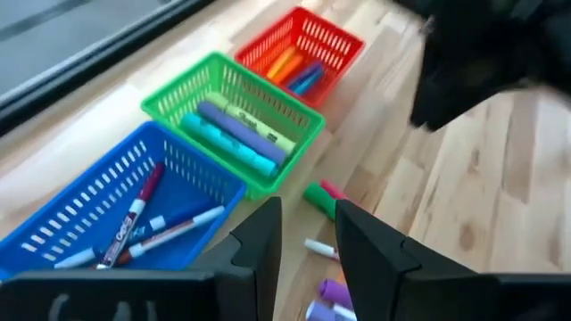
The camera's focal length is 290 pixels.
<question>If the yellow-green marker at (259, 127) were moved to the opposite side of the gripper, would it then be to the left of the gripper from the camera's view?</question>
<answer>no</answer>
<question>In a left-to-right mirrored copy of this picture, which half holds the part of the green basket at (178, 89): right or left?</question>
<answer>right</answer>
